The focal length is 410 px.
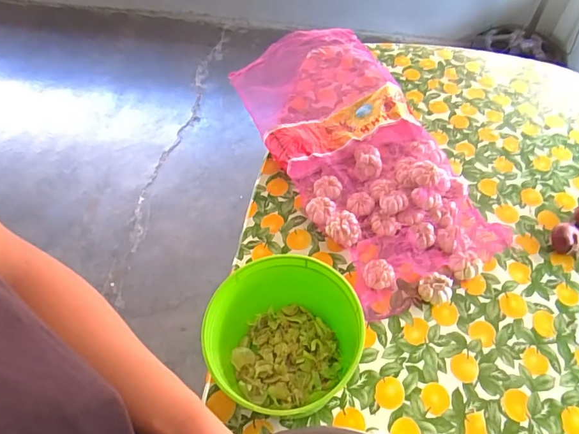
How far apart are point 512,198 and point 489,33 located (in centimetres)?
176.7

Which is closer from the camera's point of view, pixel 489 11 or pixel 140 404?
pixel 140 404

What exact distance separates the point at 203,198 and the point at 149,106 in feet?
2.189

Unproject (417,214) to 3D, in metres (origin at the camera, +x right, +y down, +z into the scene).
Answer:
(0.243, -0.004, 0.772)

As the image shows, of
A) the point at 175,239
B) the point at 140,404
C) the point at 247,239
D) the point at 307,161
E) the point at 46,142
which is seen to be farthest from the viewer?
the point at 46,142

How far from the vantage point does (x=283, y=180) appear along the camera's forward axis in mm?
894

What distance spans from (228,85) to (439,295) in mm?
1789

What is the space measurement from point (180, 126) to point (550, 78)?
1.502 meters

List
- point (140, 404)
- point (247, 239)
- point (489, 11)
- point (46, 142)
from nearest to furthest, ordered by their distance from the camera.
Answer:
point (140, 404), point (247, 239), point (46, 142), point (489, 11)

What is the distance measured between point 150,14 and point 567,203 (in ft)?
8.078

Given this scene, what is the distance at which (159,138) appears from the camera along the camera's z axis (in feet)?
6.320

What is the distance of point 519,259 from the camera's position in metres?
0.760

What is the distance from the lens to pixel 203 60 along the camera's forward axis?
2.309 meters

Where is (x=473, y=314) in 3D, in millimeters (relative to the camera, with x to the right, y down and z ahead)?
(325, 172, 707)

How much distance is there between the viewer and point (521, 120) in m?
0.984

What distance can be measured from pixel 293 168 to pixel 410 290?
14.01 inches

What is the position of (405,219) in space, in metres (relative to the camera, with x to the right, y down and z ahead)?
(0.223, 0.006, 0.782)

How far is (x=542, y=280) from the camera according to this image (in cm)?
74.1

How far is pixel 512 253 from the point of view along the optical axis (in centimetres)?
76.2

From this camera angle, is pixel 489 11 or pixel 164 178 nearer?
pixel 164 178

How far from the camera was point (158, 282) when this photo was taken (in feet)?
5.126

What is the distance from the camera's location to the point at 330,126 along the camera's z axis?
93.7 centimetres
